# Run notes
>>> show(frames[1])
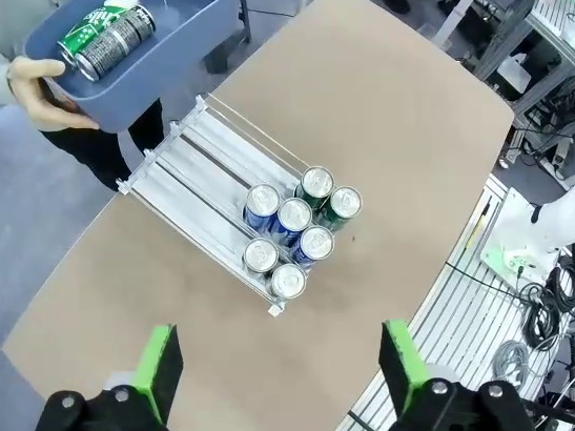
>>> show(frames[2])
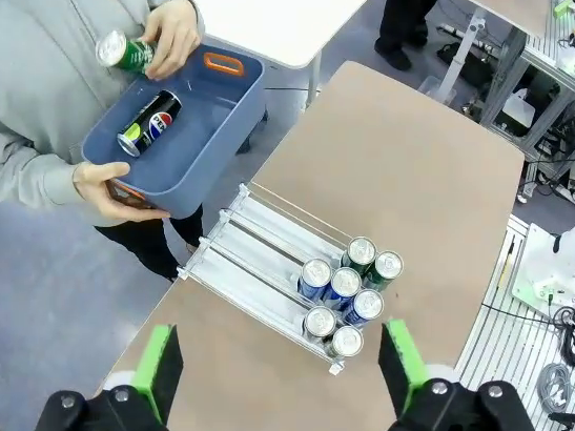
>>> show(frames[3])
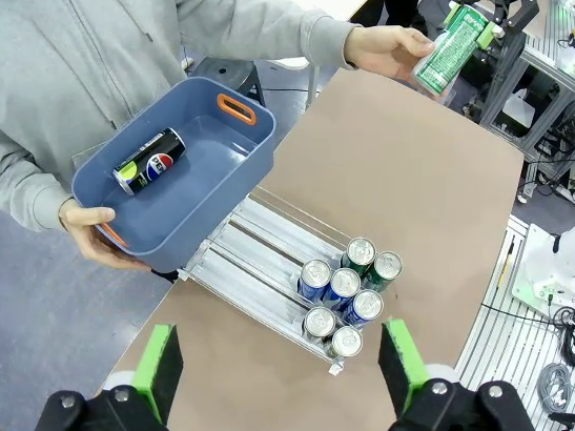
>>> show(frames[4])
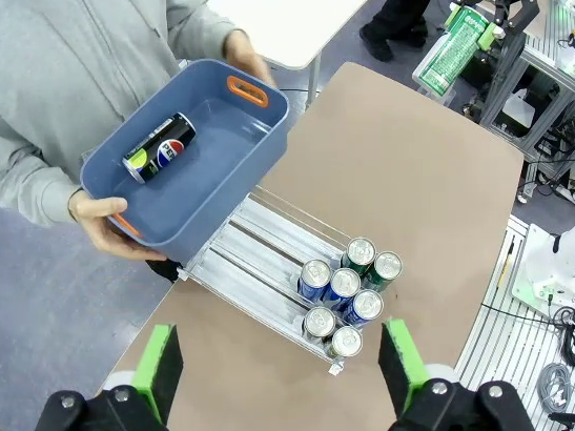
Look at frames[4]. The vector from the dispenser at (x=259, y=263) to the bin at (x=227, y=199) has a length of twelve inches.
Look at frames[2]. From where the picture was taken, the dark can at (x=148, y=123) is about twenty-three inches away.
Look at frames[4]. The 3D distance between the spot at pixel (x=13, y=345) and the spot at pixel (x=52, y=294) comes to fourteen inches.
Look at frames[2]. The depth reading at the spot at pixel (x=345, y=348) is twenty-four inches.
